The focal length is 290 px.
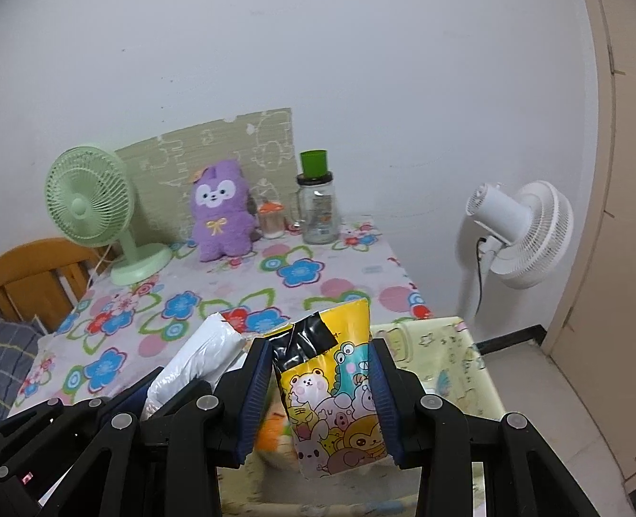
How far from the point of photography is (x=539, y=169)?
2.282 ft

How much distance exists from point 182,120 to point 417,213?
0.641 meters

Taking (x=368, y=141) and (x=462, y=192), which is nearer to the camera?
(x=368, y=141)

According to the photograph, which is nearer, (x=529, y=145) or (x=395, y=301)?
(x=395, y=301)

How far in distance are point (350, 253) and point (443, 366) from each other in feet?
1.117

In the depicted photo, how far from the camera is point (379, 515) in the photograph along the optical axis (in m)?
0.110

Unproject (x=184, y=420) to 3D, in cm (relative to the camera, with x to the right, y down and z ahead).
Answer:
(-3.7, 4.4, 6.6)

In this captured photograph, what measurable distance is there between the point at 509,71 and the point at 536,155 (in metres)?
0.272

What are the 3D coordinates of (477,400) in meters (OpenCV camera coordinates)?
(0.120, 0.105, 0.177)

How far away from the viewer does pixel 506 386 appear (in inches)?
38.07

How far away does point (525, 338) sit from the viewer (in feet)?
3.657

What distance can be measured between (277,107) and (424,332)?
1.877 ft

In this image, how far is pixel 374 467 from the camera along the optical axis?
0.669 feet

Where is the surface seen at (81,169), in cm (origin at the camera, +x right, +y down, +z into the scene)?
(-43.4, -17.1, 38.9)

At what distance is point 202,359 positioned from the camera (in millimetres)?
129

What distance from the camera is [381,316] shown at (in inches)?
15.54

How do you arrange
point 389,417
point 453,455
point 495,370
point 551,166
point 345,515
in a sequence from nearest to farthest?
point 453,455, point 389,417, point 345,515, point 551,166, point 495,370

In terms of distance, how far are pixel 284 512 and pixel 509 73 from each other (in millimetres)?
960

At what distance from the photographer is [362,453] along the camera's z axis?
102mm

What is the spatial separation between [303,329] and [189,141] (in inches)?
25.46

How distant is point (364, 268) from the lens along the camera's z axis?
1.671ft

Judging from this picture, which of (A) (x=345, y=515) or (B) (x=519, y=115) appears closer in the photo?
(A) (x=345, y=515)

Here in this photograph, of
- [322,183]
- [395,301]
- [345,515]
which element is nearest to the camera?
[345,515]
